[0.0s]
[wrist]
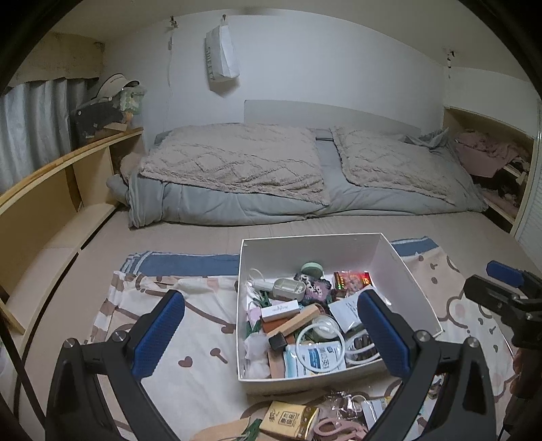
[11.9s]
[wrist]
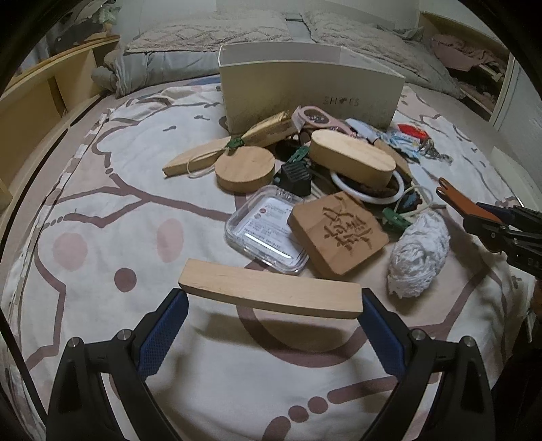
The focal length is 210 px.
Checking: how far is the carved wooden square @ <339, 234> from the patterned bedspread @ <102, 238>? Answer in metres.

Around 0.229 m, point to point.

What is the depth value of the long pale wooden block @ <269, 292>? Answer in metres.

The depth is 0.099 m.

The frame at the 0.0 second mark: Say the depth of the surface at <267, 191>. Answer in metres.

I'd estimate 0.708 m.

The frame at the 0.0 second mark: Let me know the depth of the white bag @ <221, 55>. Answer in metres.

Roughly 0.658 m from the viewpoint.

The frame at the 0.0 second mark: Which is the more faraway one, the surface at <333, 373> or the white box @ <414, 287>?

The white box @ <414, 287> is deeper.

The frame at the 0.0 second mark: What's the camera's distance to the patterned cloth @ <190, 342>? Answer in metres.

The patterned cloth @ <190, 342> sits about 0.326 m away.

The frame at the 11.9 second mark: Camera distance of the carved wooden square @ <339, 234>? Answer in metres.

Roughly 0.152 m.

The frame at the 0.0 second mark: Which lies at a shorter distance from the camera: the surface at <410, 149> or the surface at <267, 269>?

It's the surface at <267, 269>.

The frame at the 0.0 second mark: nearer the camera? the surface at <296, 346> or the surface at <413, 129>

The surface at <296, 346> is closest.

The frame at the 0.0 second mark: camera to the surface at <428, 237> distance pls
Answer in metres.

About 0.607 m from the camera.

